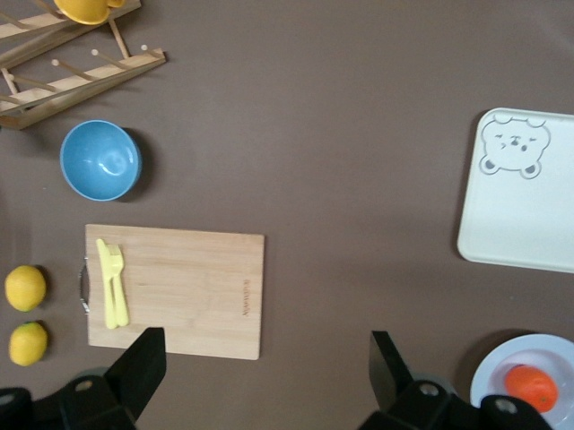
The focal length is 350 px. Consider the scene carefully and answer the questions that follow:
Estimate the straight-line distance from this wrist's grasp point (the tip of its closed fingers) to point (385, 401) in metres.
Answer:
0.060

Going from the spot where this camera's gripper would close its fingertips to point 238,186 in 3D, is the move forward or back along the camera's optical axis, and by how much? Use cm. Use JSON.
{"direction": "forward", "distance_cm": 46.2}

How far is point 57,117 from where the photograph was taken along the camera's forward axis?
628 mm

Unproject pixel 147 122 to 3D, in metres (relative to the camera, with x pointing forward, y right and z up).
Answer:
(0.620, -0.255, 0.173)

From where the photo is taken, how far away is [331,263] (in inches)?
25.03

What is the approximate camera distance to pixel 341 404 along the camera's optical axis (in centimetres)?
66.8

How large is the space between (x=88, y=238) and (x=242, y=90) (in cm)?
39.4

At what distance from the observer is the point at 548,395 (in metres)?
0.593

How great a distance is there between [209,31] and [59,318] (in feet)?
2.001

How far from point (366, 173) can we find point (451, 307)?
0.965 feet

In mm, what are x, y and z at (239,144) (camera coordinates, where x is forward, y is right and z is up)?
(617, -89, 132)

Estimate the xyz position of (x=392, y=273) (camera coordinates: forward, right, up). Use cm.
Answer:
(63.3, 18.7, -10.0)

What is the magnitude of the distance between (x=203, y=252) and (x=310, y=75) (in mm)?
366

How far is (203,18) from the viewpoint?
59.4cm

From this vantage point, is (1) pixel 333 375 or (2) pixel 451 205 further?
(1) pixel 333 375

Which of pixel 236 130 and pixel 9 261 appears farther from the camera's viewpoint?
pixel 9 261

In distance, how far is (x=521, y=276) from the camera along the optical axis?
623mm

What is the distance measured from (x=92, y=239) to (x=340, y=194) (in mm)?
464

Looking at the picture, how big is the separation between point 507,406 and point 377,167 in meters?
0.544

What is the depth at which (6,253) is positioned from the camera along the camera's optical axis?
663mm

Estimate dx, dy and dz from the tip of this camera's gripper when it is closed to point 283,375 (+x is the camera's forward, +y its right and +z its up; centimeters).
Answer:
(50.1, -0.1, -24.0)

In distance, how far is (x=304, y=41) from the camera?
0.591m

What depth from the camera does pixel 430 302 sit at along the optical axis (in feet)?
2.087

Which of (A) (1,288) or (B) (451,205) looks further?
(A) (1,288)

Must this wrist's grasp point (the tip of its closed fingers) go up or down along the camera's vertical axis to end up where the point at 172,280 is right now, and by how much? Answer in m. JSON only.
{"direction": "down", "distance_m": 0.053}
